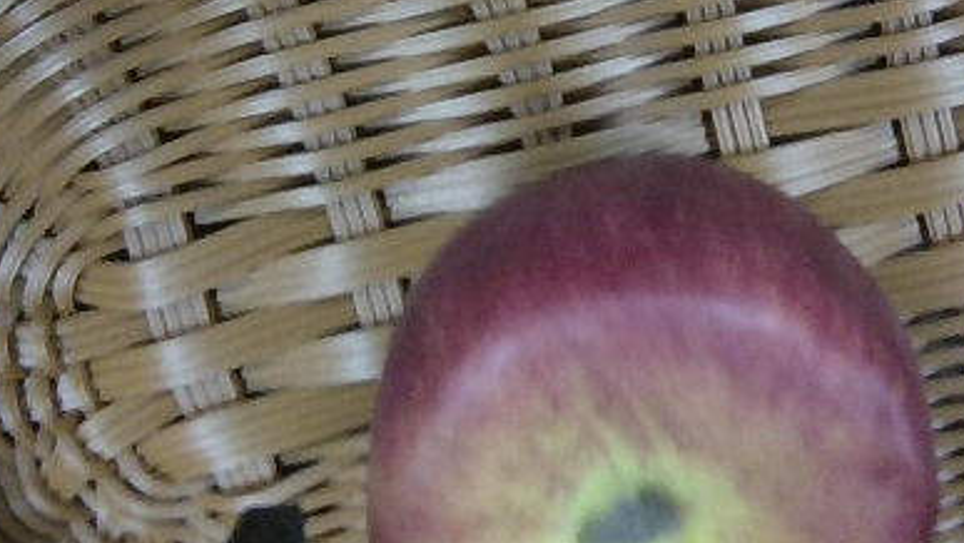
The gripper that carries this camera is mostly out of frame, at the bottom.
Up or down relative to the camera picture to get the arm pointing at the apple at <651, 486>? up
